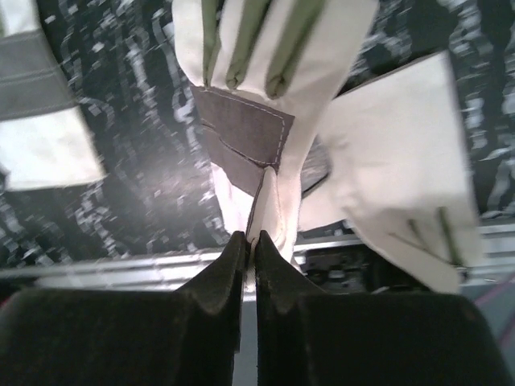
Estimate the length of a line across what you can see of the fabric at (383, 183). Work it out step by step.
Actual size ≈ 17.1 cm
Edges: (306, 197), (467, 168)
Apparent size = √((467 − 306)² + (197 − 168)²) = 164 px
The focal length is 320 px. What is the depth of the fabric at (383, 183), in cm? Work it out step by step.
Depth = focal length × actual size / apparent size = 320 × 17.1 / 164 = 33.4 cm
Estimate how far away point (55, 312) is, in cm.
3.2
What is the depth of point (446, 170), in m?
0.324
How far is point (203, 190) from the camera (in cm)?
37.6
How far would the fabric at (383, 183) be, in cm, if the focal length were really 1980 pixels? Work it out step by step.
Depth = focal length × actual size / apparent size = 1980 × 17.1 / 164 = 206.5 cm
